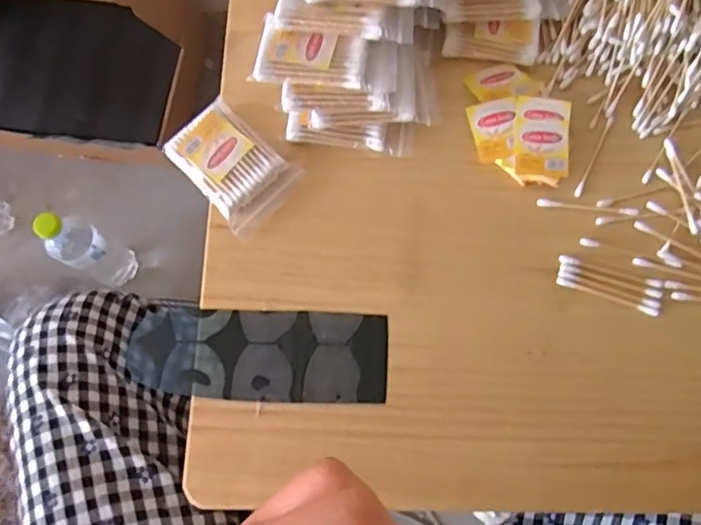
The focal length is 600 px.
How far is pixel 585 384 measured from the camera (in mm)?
405

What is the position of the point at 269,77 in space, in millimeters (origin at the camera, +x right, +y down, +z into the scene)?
(-54, -124, 399)

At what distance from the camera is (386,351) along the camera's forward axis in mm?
411

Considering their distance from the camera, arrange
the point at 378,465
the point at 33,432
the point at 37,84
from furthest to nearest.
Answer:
the point at 37,84
the point at 33,432
the point at 378,465

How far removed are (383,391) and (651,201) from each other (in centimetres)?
23.9

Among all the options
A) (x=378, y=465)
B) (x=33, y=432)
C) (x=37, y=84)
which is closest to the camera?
(x=378, y=465)

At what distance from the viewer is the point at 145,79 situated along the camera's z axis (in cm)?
97.3

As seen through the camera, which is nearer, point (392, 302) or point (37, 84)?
point (392, 302)

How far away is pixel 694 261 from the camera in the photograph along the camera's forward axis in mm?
418

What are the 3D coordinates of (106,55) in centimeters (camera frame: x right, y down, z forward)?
(-39.8, -33.8, 98.2)

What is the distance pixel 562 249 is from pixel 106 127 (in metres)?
0.792

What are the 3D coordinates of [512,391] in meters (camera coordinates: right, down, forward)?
(0.110, 0.087, 0.404)

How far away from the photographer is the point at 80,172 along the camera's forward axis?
101.3cm

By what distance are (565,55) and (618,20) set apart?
0.043 m

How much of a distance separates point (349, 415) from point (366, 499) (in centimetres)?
19.8

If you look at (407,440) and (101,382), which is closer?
(407,440)

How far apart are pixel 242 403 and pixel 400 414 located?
105 millimetres

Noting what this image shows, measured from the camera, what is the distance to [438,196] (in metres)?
0.433

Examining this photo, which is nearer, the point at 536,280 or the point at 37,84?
the point at 536,280

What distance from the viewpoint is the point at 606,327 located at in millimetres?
410

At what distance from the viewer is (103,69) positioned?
97.1 centimetres

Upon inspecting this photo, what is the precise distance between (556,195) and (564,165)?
0.075ft

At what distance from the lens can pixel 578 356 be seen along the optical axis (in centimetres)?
41.0
